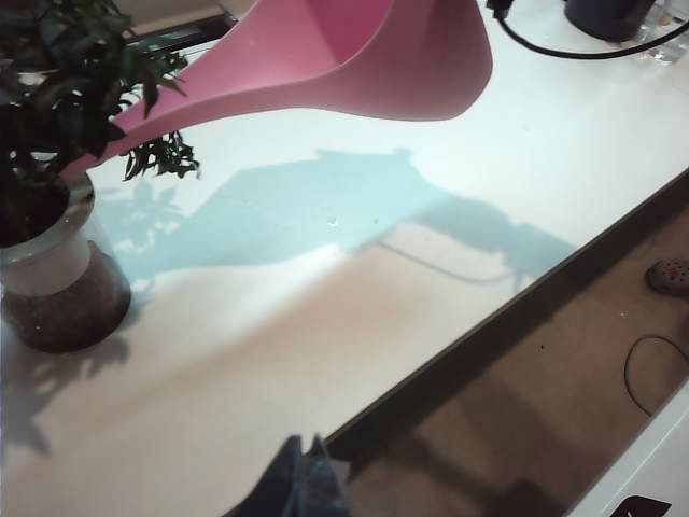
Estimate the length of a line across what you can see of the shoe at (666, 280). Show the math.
Physical size ~ 10.6 cm
Edges: (666, 260), (666, 294)
Apparent size = 294 - 260 = 34 px
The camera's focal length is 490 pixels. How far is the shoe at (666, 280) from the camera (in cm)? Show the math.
Depth = focal length * physical size / apparent size = 490 * 10.6 / 34 = 152.8 cm
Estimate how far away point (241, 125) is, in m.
0.624
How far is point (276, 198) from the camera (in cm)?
55.7
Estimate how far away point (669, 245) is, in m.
1.587
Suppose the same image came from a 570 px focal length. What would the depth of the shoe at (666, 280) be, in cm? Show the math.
Depth = focal length * physical size / apparent size = 570 * 10.6 / 34 = 177.7 cm
